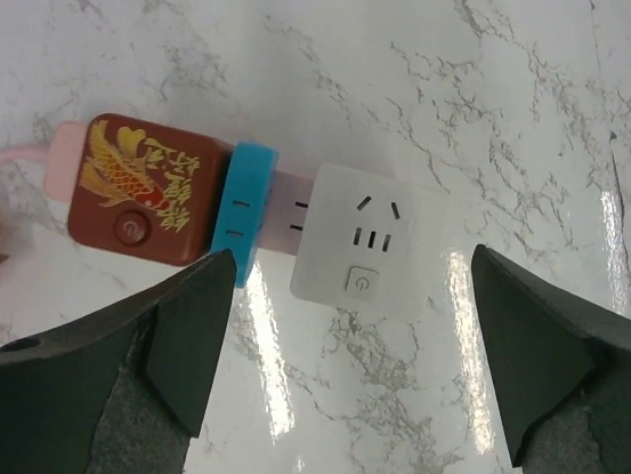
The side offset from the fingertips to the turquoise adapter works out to 0.046 m to the left.
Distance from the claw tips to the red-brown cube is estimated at 0.095 m.
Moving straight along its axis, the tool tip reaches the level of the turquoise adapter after 0.035 m.
